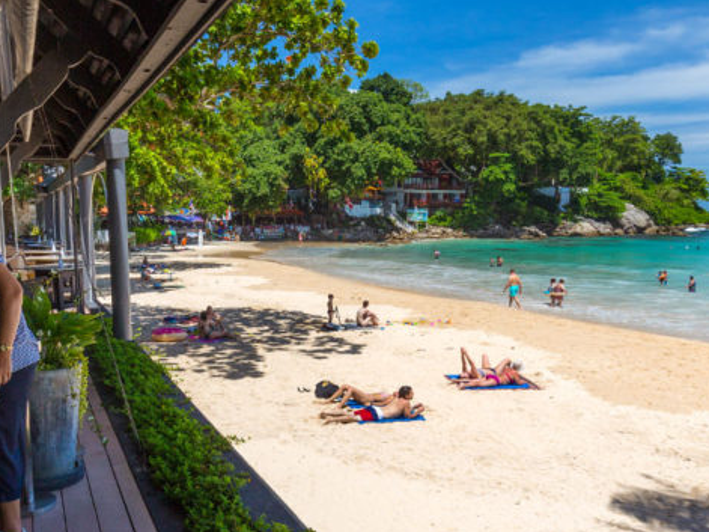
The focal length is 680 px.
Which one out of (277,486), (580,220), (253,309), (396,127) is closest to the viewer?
(277,486)

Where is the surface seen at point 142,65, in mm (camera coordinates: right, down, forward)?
(-1205, -1116, 3793)

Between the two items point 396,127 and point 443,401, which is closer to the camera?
point 443,401

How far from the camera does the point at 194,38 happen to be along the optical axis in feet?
11.0

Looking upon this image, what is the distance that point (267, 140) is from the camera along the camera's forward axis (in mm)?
58761

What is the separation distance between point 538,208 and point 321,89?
6620 centimetres

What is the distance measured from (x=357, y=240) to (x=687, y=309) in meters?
44.4

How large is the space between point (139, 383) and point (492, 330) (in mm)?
11688

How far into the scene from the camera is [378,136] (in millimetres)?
63624

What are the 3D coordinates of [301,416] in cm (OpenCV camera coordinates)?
(-70, 193, 850)

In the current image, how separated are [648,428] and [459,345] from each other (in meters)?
5.58

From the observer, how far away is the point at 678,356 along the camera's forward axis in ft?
46.7

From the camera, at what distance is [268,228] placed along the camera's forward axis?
69.7 metres

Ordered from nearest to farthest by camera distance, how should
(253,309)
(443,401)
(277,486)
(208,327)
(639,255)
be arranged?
(277,486) → (443,401) → (208,327) → (253,309) → (639,255)

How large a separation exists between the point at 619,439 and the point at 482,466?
2.25m

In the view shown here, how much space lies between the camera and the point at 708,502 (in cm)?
653

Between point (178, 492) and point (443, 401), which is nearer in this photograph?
point (178, 492)

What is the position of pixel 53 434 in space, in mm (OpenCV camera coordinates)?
(-1765, 986, 3772)

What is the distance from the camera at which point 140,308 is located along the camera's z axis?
1780 centimetres

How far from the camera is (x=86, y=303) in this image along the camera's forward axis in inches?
482

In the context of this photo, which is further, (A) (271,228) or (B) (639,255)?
(A) (271,228)

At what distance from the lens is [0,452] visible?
9.36 ft

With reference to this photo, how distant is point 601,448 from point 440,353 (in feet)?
17.7
